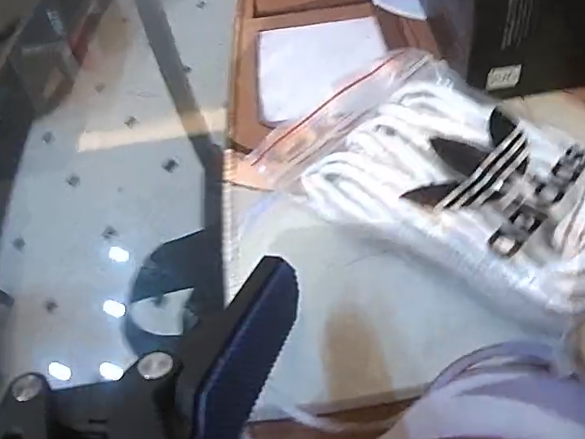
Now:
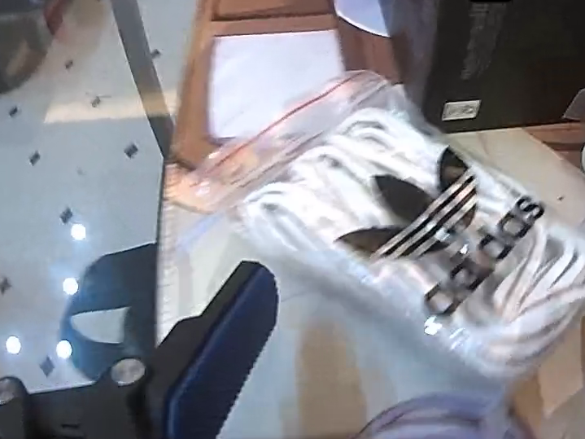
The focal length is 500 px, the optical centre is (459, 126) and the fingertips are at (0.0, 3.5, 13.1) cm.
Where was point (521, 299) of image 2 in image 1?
[579, 237]
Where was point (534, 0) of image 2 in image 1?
out of view
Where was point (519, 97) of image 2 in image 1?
[556, 62]
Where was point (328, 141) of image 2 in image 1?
[381, 112]
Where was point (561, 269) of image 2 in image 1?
out of view
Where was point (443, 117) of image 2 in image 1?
[488, 85]
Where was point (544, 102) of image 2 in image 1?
[580, 65]
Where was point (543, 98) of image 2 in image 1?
[578, 61]
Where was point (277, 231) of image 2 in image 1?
[340, 197]
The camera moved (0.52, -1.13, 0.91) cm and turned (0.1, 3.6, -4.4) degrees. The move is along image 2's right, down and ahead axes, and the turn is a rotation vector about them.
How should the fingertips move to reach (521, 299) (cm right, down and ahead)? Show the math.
Same point in image 1: (579, 237)
Lens distortion: small
Corrected for the turn = (579, 237) rotated by (-0.1, -3.6, 4.4) degrees = (538, 244)
Parallax in y = 244 - 299 = -55 px
Pixels from centre = 244 - 126 = 118 px
Depth = (focal length · move down - pixels from centre · move ahead) / parallax = (500 · (-1.13) - 118 · 0.91) / (-55) = (-565 - 107.38) / (-55) = -672.38 / (-55) = 12.2 cm
Right of the camera ≈ 1.6 cm
Down from the camera ≈ 4.4 cm
Offset = (right, down, depth) - fingertips = (1.6, 4.4, 12.2) - (0.0, 3.5, 13.1) = (1.6, 0.9, -0.9) cm
Would closing now pinch that exact spot? yes
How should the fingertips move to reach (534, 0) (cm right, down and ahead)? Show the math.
Same point in image 1: out of view, so can't triangulate
Depth ≈ 14.8 cm
Right of the camera ≈ 2.3 cm
Down from the camera ≈ -3.9 cm
Offset = (right, down, depth) - fingertips = (2.3, -3.9, 14.8) - (0.0, 3.5, 13.1) = (2.3, -7.4, 1.7) cm
Would closing now pinch that exact spot? no
